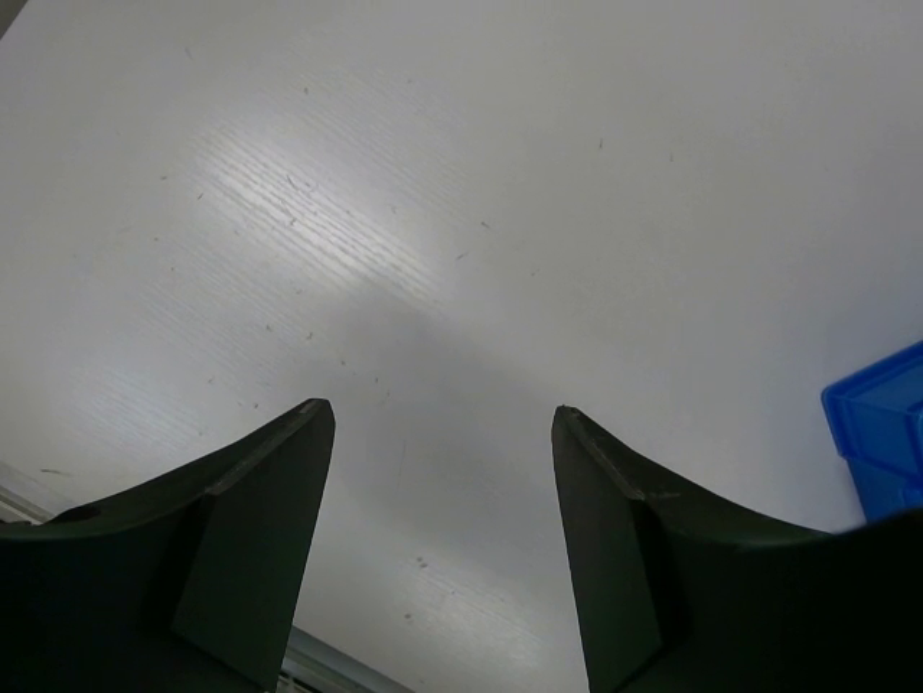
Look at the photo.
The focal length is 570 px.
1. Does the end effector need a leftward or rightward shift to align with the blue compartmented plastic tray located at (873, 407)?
Right
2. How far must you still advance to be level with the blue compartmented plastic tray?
13.0 centimetres
